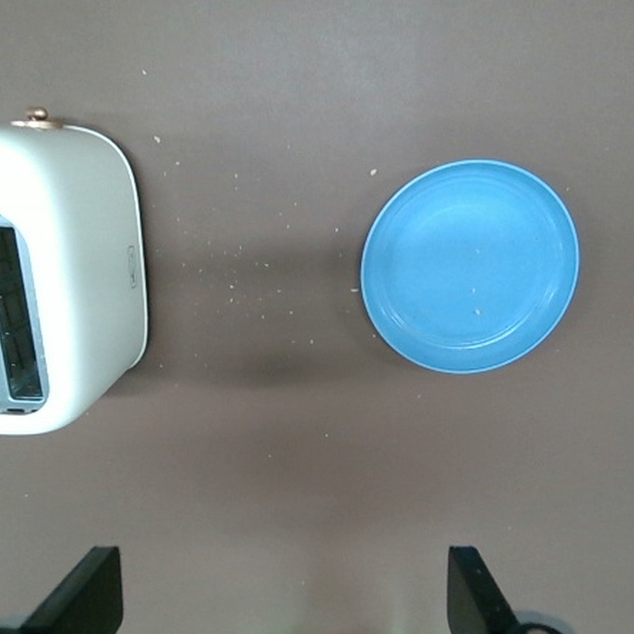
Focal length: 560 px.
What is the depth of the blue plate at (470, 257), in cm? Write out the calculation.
True span: about 19.7 cm
Opposite edges: (361, 266), (577, 266)
Apparent span = 577 - 361 = 216 px
Distance from the camera = focal length * true span / apparent span = 560 * 19.7 / 216 = 51.1 cm
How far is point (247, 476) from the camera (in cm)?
61.3
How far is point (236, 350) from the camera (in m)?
0.561
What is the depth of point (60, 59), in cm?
47.1
